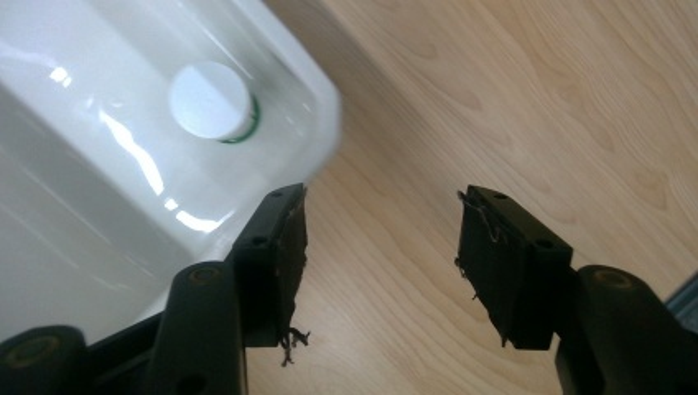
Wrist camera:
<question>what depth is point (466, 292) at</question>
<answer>Around 10.9 inches.</answer>
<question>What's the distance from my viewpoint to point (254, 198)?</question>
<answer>Around 9.8 inches.</answer>
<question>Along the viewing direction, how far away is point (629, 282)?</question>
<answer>Around 2.7 inches.</answer>
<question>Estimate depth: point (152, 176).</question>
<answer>Around 9.5 inches.</answer>
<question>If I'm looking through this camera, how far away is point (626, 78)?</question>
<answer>Around 10.5 inches.</answer>
